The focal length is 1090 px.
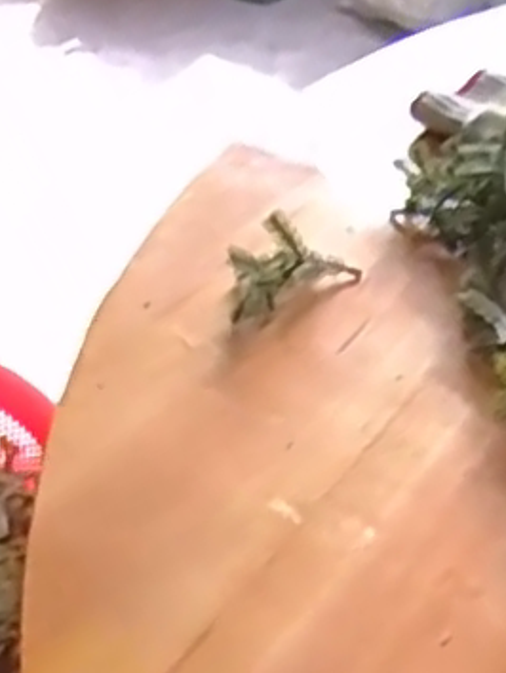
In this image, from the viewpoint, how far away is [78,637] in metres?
0.412

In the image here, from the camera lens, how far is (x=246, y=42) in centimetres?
249.5

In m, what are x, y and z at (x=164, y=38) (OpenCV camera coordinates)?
(-0.213, -0.718, 2.595)

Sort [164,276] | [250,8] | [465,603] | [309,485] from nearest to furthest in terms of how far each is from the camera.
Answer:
[465,603], [309,485], [164,276], [250,8]

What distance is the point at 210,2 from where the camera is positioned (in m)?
2.719

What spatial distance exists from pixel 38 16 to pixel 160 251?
2172mm

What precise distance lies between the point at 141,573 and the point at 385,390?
0.484 ft

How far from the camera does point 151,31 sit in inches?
102.91

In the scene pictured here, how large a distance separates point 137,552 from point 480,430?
15.9cm

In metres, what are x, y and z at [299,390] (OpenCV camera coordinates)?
(0.022, 0.025, 0.517)

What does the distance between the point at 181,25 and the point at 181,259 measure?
2185 millimetres

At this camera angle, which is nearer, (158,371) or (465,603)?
(465,603)

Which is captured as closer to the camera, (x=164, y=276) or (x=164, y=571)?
(x=164, y=571)

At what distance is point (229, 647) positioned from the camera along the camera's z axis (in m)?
0.407

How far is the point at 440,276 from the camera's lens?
23.21 inches

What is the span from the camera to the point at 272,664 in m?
0.399

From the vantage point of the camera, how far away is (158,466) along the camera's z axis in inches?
18.68

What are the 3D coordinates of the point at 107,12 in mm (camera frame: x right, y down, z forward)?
(-364, -811, 2689)

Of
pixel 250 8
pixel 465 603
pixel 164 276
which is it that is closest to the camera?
pixel 465 603

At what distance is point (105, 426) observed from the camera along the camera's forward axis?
0.500 m

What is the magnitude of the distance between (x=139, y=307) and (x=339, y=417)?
0.134 meters

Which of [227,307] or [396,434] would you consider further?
[227,307]

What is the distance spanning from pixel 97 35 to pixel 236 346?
7.648ft
